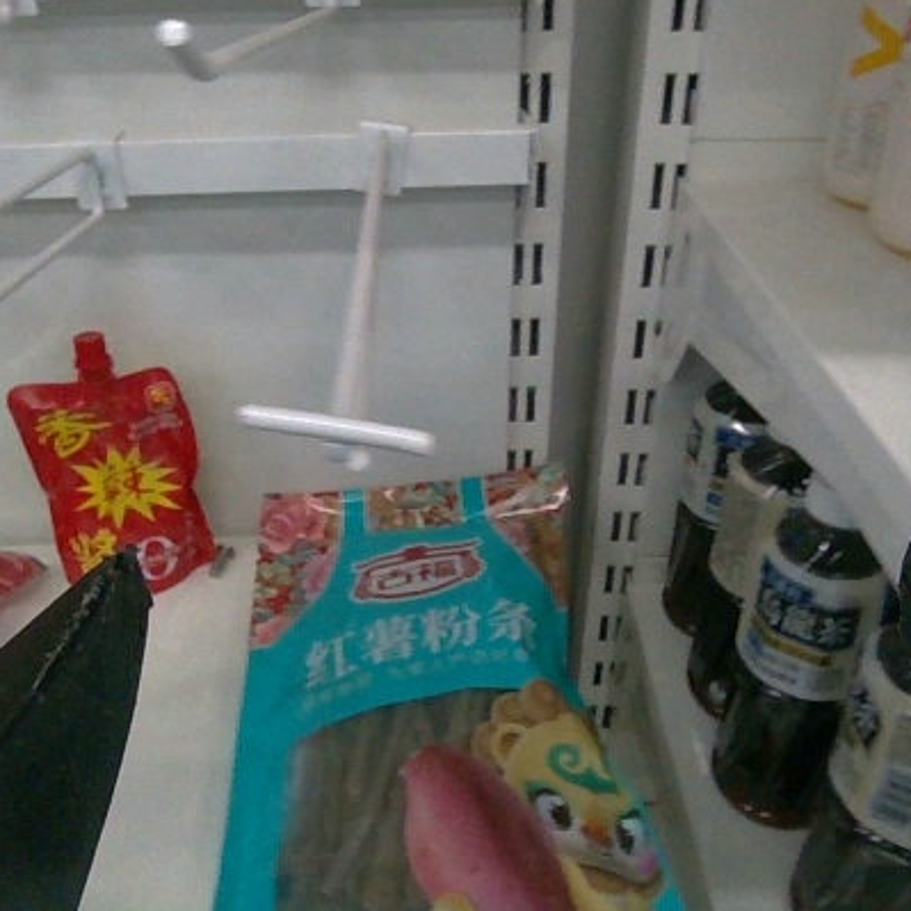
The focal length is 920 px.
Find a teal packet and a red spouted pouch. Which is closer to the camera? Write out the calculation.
Teal packet: at (423, 768), depth ≈ 40.8 cm
Red spouted pouch: at (108, 437), depth ≈ 53.6 cm
Comparison: 40.8 < 53.6
Answer: teal packet
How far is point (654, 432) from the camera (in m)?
0.612
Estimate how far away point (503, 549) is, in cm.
54.8
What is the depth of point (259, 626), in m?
0.534
